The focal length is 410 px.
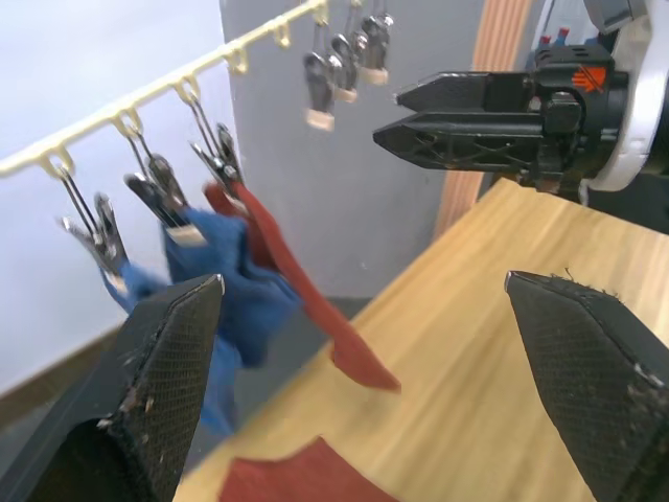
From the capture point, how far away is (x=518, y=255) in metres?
0.477

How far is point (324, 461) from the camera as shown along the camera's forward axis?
0.961 feet

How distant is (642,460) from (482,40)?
18.81 inches

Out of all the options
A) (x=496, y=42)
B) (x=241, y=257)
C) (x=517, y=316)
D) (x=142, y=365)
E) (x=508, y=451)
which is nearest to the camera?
(x=142, y=365)

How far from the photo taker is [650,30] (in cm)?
14.7

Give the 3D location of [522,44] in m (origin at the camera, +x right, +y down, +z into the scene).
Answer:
(0.205, -0.220, 0.433)

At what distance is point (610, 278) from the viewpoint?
0.447m

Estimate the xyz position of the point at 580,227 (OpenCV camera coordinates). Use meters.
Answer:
(0.323, -0.028, 0.522)

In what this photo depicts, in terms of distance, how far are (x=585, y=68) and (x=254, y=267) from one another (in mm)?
175

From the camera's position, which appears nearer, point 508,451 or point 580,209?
point 508,451

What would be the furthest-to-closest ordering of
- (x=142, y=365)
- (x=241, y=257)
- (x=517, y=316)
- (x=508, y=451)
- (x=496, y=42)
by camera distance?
(x=496, y=42), (x=508, y=451), (x=241, y=257), (x=517, y=316), (x=142, y=365)

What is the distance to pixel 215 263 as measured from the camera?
209 mm

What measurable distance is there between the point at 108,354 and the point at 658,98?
19.0 cm

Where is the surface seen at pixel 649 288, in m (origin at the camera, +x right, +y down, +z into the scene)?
(0.347, 0.043, 0.437)

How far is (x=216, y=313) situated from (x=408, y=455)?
256mm

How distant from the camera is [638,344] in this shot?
64 millimetres

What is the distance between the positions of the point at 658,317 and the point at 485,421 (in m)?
0.236

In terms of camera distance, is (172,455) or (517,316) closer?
(172,455)

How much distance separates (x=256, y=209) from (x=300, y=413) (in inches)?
7.45

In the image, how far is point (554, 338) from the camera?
0.084 metres

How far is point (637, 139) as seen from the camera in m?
0.152

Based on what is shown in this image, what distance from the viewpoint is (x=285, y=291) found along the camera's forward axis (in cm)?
22.5

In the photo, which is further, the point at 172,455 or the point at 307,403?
the point at 307,403
